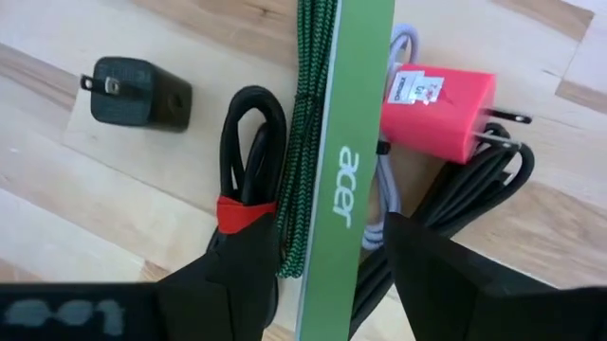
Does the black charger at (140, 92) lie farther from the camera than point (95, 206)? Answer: No
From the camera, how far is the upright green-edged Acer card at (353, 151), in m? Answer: 0.087 m
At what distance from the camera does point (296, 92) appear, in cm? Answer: 17.2 cm
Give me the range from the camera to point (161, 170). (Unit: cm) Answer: 18.5 cm
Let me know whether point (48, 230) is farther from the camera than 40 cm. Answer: No
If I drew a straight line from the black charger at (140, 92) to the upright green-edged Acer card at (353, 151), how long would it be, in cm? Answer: 11.1 cm
